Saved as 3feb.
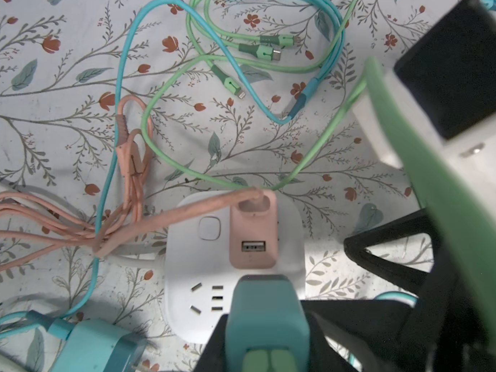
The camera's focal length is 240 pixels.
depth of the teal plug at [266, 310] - 7.5 cm.
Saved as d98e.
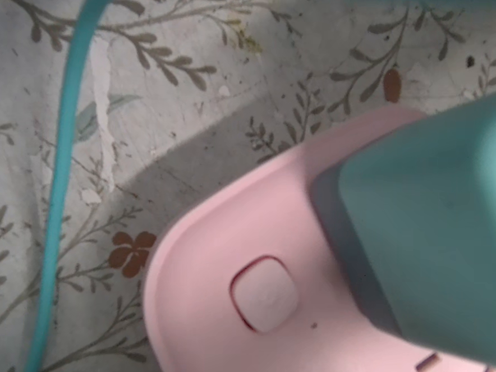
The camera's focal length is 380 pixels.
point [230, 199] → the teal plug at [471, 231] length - 4.9 cm.
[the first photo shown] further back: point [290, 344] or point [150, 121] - Point [150, 121].
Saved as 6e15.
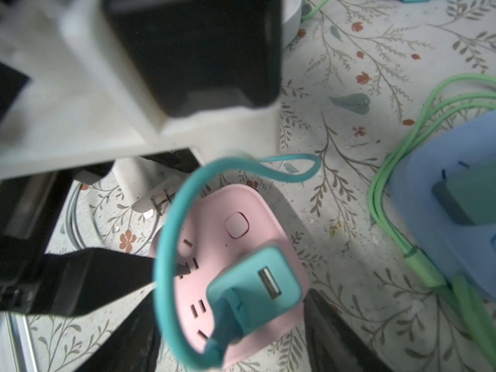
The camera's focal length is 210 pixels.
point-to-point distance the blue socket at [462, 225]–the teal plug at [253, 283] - 12.8 cm.
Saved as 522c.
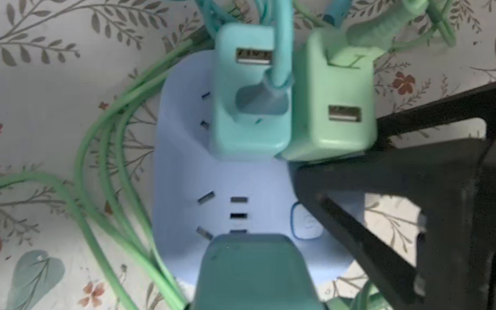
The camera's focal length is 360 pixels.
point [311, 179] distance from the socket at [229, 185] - 3.5 cm.
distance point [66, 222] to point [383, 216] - 16.4 cm.
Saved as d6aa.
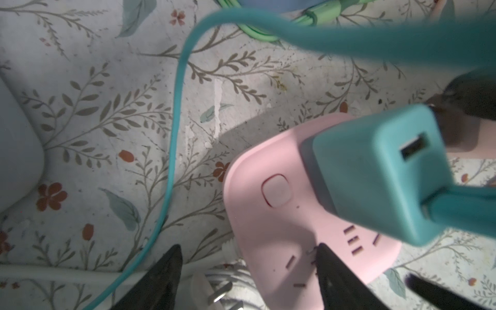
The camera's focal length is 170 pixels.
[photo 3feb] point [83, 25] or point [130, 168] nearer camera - Point [130, 168].
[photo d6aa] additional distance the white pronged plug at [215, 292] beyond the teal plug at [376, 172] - 5.9 cm.
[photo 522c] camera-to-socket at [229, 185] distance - 15.9 cm.
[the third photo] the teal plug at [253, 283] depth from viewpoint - 9.4 cm.
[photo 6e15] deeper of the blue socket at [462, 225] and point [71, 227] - Point [71, 227].
